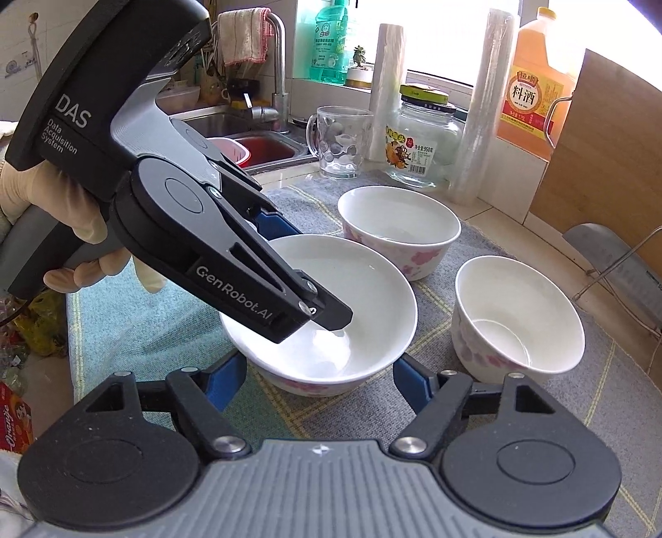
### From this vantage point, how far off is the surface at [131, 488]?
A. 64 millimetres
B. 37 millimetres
B

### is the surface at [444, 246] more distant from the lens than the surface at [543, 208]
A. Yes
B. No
B

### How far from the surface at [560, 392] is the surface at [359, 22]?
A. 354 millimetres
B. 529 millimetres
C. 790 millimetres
C

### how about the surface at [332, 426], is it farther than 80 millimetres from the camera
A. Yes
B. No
A

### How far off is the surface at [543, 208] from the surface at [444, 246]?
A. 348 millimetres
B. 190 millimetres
B

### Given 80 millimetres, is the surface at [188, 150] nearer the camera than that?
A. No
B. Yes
A

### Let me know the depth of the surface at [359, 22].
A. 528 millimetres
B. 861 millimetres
A

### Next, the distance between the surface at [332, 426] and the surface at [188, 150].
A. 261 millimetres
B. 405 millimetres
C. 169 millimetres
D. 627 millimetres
C

